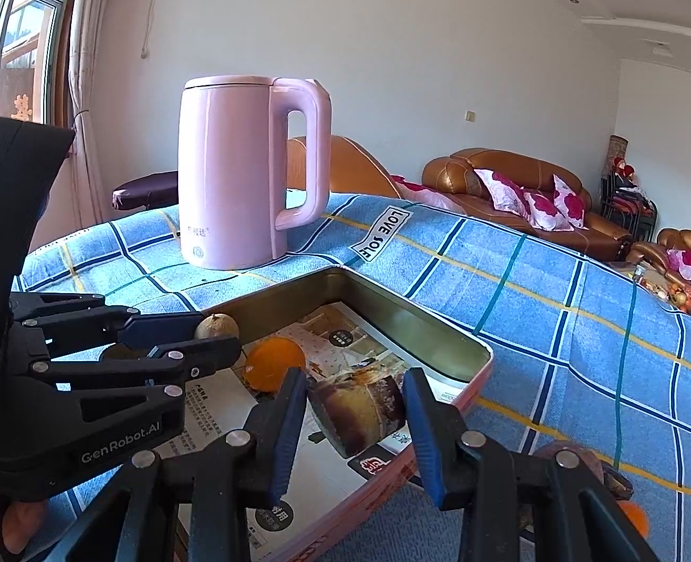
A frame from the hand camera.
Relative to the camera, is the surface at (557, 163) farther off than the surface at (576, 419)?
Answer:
yep
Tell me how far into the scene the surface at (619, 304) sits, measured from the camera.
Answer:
Looks like 25 centimeters.
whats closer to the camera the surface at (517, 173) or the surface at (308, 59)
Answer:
It looks like the surface at (308, 59) is nearer.
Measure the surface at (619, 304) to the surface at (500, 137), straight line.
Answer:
Best guess: 276 centimeters.
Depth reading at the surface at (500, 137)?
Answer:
244 centimeters from the camera.
